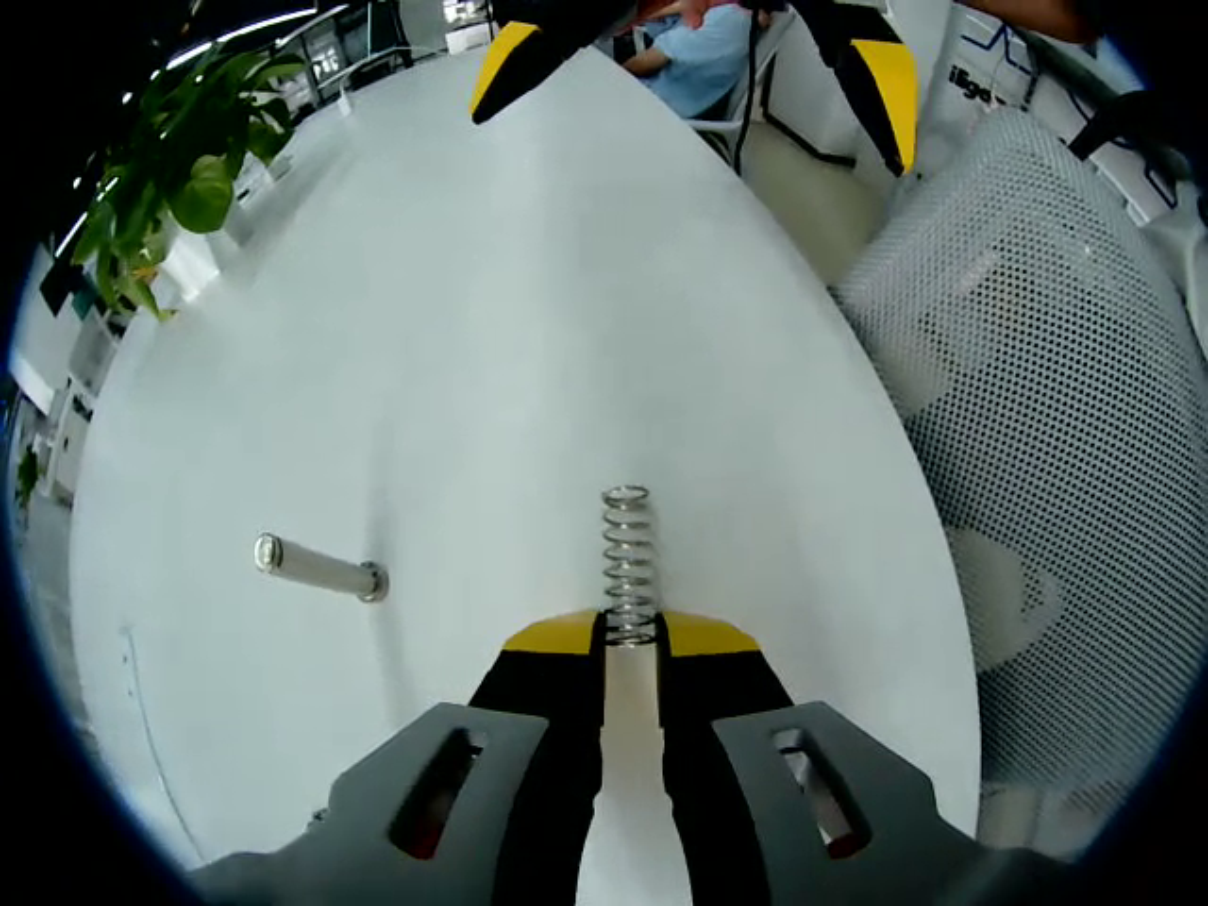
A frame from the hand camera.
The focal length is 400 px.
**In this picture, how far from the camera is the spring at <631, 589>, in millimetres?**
I'd estimate 120 millimetres.

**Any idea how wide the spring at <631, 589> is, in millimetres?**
Around 15 millimetres, I'd say.

